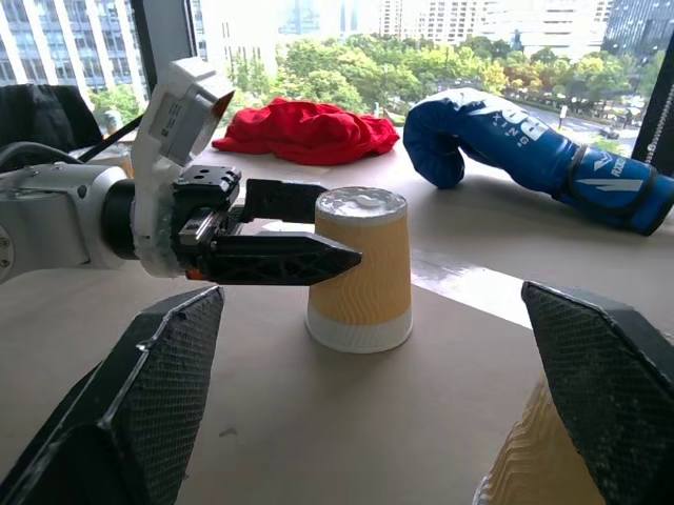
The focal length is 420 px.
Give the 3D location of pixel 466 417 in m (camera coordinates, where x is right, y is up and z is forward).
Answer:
(0.067, -0.083, 0.207)

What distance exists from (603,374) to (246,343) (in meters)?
0.216

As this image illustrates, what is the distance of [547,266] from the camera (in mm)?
335

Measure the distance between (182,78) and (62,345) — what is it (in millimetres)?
185

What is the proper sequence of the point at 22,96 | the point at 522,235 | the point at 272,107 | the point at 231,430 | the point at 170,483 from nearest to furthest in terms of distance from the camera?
the point at 170,483 < the point at 231,430 < the point at 522,235 < the point at 272,107 < the point at 22,96

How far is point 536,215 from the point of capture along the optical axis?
1.393 feet

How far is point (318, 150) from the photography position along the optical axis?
58.2 cm

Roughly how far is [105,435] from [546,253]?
1.215 feet

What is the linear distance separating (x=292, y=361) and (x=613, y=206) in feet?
1.126

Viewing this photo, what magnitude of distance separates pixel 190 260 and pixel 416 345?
5.59 inches

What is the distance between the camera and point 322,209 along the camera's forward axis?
0.230 m

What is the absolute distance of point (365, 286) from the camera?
23.6 centimetres

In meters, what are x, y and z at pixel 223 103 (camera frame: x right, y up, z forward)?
(-0.056, 0.078, 0.217)

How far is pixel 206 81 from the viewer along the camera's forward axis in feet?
0.660

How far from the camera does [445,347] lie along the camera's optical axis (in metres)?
0.252

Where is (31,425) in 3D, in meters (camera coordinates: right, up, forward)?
(-0.152, -0.088, 0.207)

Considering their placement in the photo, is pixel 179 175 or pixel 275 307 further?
pixel 275 307

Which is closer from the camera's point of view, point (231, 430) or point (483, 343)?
point (231, 430)

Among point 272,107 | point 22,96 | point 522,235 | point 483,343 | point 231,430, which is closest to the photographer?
point 231,430

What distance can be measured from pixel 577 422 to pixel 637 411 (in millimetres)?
16

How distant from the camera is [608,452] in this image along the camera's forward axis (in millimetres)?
70

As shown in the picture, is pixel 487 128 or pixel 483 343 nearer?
pixel 483 343

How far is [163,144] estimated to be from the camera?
202 millimetres
